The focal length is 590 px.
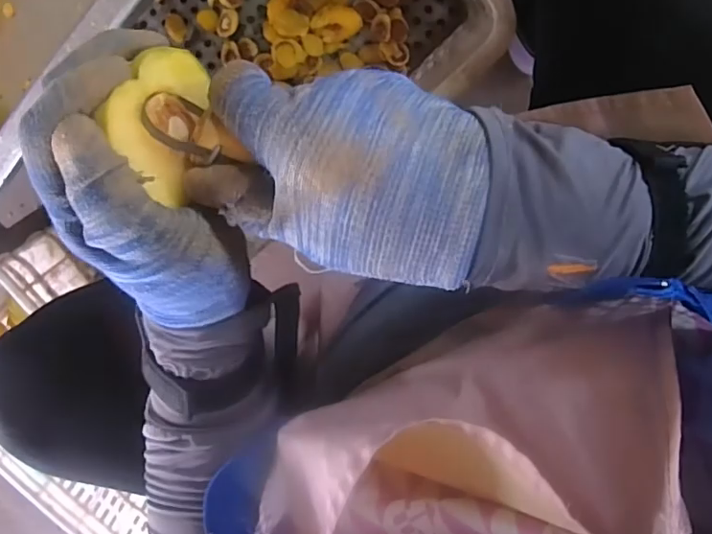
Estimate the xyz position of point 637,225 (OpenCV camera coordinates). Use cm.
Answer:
(11.5, -1.4, 21.9)

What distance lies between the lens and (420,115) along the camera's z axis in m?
0.224

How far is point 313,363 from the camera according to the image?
41.6 centimetres

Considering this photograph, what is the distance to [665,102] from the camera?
0.809ft

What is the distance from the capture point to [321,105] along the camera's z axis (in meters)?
0.205

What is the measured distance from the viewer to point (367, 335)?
381mm

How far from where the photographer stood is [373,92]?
222 mm

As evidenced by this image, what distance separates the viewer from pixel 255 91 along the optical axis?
0.678 feet

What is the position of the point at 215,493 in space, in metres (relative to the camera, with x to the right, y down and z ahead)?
(-0.063, 0.107, 0.255)

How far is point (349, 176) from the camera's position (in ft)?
0.668

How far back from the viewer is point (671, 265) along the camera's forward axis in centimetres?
22.4
